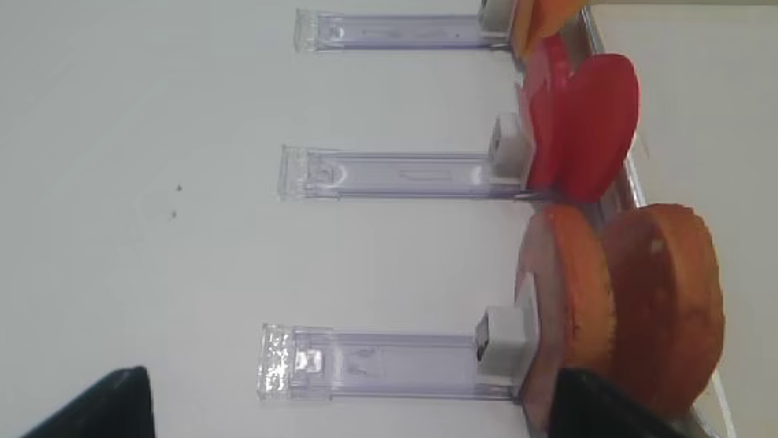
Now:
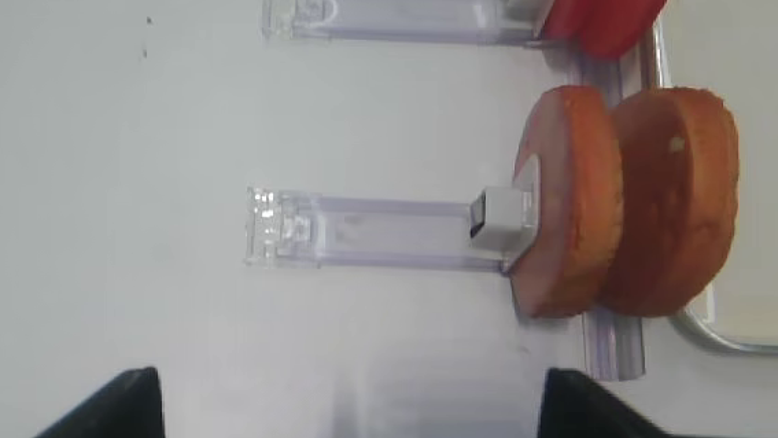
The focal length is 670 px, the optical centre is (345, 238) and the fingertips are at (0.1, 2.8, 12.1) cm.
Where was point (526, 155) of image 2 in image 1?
[522, 278]
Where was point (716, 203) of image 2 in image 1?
[701, 293]
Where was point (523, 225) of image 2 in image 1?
[526, 340]
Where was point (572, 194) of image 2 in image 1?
[564, 288]
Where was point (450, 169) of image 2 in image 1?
[454, 304]
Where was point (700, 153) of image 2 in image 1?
[678, 249]
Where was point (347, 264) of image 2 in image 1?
[360, 395]
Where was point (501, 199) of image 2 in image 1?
[503, 317]
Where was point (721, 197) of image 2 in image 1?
[704, 286]
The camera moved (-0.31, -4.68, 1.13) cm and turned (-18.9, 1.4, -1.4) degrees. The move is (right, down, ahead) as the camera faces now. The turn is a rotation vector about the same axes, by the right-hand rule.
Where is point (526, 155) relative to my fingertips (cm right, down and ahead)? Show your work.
In image 1: (522, 278)
Lens distortion: small
With the camera's turn undone = (522, 278) rotated by (18.9, -1.4, 1.4) degrees = (512, 57)
Disparity in y = 57 − 155 = -98 px
Pixels from centre = 57 − 238 = -181 px
Depth = (focal length × move down − pixels from centre × move ahead) / disparity = (670 × (-4.68) − (-181) × 1.13) / (-98) = (-3135.6 − (-204.53)) / (-98) = -2931.07 / (-98) = 29.9 cm
Right of the camera = (x − centre x) × depth / focal length = (526 − 345) × 29.9 / 670 = 8.1 cm
Down from the camera = (y − centre y) × depth / focal length = (155 − 238) × 29.9 / 670 = -3.7 cm
From the fingertips = (right, down, depth) − fingertips = (8.1, -3.7, 29.9) − (0.1, 2.8, 12.1) = (8.0, -6.5, 17.8) cm
If I closed now, would that point be between the fingertips? no
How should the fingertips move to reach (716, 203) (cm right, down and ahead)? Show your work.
In image 1: (701, 293)
Lens distortion: small
With the camera's turn undone = (701, 293) rotated by (18.9, -1.4, 1.4) degrees = (690, 78)
Disparity in y = 78 − 203 = -125 px
Pixels from centre = 78 − 238 = -160 px
Depth = (focal length × move down − pixels from centre × move ahead) / disparity = (670 × (-4.68) − (-160) × 1.13) / (-125) = (-3135.6 − (-180.8)) / (-125) = -2954.8 / (-125) = 23.6 cm
Right of the camera = (x − centre x) × depth / focal length = (716 − 345) × 23.6 / 670 = 13.1 cm
Down from the camera = (y − centre y) × depth / focal length = (203 − 238) × 23.6 / 670 = -1.2 cm
From the fingertips = (right, down, depth) − fingertips = (13.1, -1.2, 23.6) − (0.1, 2.8, 12.1) = (13.0, -4.0, 11.5) cm
If I closed now, would that point be between the fingertips? no
